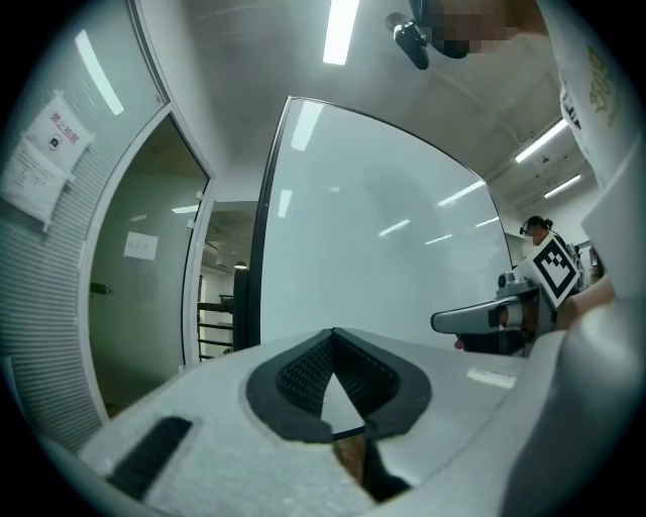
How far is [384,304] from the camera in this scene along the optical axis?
0.270m

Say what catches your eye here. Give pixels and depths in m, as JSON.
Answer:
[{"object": "whiteboard", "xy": [383, 232], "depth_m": 0.304}]

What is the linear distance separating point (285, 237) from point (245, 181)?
1829mm

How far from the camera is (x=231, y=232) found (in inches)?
137.89

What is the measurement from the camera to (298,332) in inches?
8.76

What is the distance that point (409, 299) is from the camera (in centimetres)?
28.6

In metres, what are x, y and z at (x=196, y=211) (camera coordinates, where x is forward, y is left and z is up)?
(1.280, 1.349, 0.485)

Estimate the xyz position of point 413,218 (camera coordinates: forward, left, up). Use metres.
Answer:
(0.338, -0.217, 0.097)

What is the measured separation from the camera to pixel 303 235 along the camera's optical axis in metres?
0.260

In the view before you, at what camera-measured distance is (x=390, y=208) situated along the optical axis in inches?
12.78

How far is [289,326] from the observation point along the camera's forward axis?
221mm

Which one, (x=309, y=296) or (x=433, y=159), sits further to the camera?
(x=433, y=159)

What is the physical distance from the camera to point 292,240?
253 millimetres

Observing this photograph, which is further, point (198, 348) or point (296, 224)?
point (198, 348)

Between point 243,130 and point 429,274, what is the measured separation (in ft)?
8.050

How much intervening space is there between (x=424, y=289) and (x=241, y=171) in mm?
2145

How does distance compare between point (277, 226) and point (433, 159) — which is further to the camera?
point (433, 159)

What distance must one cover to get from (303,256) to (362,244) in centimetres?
11.6
